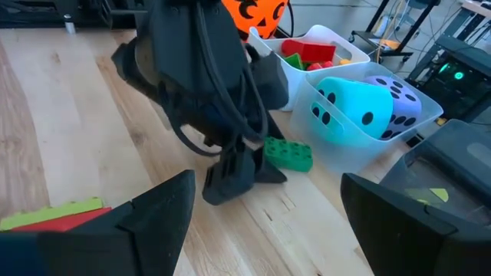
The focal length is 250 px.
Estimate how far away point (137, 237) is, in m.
0.061
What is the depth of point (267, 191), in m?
0.292
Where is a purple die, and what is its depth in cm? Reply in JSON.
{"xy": [406, 112], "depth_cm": 34.8}
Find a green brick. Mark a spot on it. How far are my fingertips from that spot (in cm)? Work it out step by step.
Where the fingertips would meet: at (270, 181), depth ≈ 10.9 cm
Green brick: at (288, 154), depth ≈ 32.2 cm
Forward = object depth - fingertip depth = 32.2 - 10.9 = 21.3 cm
Right of the fingertips ≈ 4.5 cm
Down from the fingertips ≈ 0.2 cm
Distance = √(forward² + right² + down²) = √(21.3² + 4.5² + 0.2²) = 21.8 cm
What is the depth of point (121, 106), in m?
0.330
